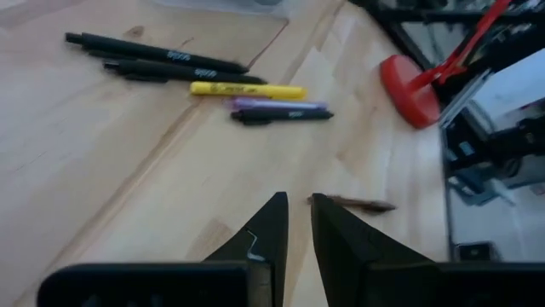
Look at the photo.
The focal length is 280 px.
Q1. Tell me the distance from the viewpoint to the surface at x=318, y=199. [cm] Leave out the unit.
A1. 9.9

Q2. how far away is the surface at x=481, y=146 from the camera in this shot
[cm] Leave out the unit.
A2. 74.7

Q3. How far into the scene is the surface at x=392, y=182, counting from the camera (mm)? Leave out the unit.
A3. 371

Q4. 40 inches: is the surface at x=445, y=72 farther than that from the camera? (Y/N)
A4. N.

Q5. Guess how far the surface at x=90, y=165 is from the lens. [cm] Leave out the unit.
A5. 16.3

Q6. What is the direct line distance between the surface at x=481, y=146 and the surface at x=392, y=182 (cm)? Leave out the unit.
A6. 55.6

